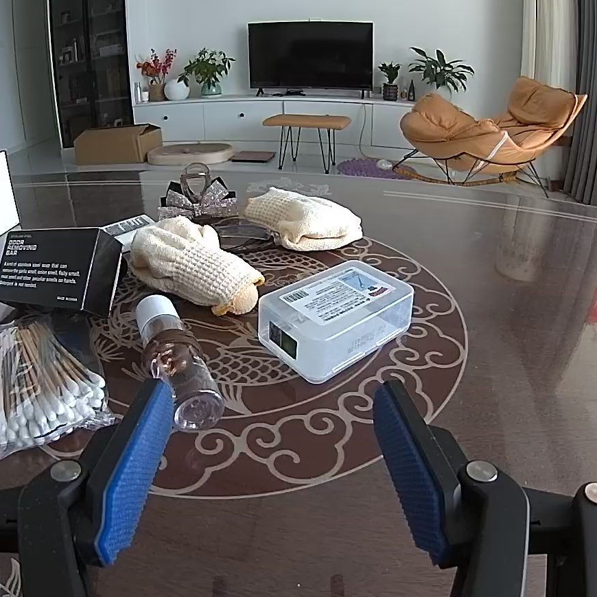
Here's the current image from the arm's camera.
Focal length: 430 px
Query: Turning the picture 90 degrees clockwise into portrait, which half would hold the cream knitted glove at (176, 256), the bottom or top?
Result: Top
Query: Facing the lens head-on, would the black box at (47, 268) be off to your right or left?
Result: Right
Query: Is the cream knitted glove lost if only the left half of the frame is kept?
Result: No
